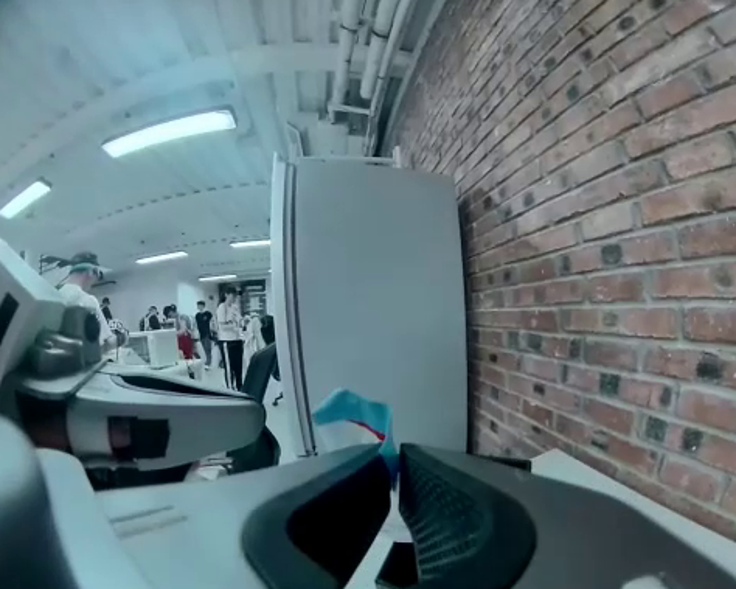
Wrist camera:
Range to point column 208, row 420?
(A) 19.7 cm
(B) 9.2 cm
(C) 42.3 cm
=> B
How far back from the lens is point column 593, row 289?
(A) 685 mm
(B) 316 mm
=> B
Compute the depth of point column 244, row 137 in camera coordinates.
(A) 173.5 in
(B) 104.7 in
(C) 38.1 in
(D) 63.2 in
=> D
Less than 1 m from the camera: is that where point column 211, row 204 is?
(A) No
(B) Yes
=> A
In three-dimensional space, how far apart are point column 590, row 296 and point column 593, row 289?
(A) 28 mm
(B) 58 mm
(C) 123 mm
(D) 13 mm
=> D
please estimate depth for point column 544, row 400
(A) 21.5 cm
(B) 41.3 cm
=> B
